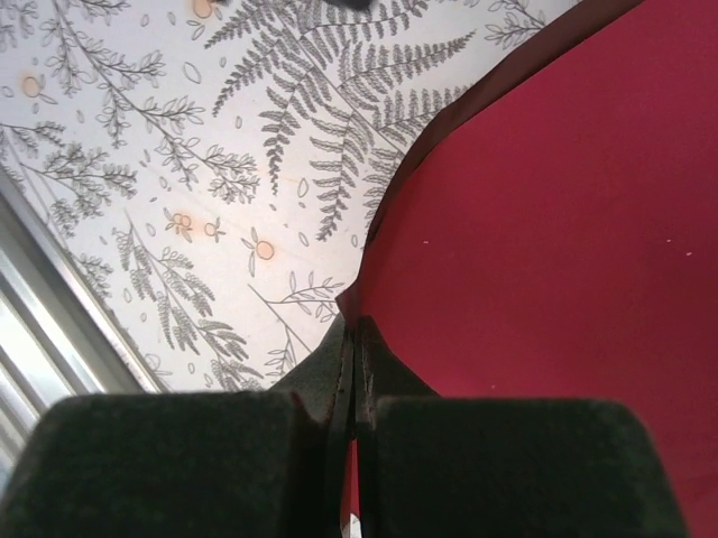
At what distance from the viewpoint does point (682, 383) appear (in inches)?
6.82

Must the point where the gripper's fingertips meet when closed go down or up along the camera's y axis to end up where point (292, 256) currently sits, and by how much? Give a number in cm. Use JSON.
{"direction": "up", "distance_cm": 2.4}

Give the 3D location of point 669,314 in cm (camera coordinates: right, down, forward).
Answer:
(11.9, 1.8, 16.9)

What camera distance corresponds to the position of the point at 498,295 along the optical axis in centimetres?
17.9

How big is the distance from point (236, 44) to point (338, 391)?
6.47 inches

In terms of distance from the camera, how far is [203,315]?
0.698ft

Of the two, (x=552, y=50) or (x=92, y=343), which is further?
(x=92, y=343)

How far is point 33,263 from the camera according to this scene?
0.226 metres

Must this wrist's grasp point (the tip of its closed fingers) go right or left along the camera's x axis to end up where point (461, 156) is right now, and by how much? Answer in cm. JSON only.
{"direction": "right", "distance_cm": 4.1}

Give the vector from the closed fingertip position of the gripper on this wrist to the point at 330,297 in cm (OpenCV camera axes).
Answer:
(-1.2, -0.5, 5.0)

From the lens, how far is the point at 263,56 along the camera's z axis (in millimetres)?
185

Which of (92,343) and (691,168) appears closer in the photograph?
(691,168)

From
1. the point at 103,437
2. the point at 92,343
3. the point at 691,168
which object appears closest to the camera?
the point at 103,437

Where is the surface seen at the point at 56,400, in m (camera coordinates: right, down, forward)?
(-0.167, 0.073, 0.239)

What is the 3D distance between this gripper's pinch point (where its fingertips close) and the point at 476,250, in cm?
6.1

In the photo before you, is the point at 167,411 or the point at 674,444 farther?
the point at 674,444

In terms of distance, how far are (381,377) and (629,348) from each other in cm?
13.3

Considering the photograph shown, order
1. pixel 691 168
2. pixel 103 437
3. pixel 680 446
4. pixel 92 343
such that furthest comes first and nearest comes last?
1. pixel 92 343
2. pixel 680 446
3. pixel 691 168
4. pixel 103 437

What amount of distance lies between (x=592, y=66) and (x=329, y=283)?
13.1cm

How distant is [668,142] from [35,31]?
0.271m

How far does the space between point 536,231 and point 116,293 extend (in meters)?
0.199

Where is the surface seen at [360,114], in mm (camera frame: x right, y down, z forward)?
(0, -63, 182)

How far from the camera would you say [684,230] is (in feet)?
0.529

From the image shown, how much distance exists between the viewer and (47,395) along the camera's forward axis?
0.786ft

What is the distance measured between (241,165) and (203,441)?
17.8cm

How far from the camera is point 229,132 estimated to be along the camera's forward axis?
0.194 meters

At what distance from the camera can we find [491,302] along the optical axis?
180 millimetres
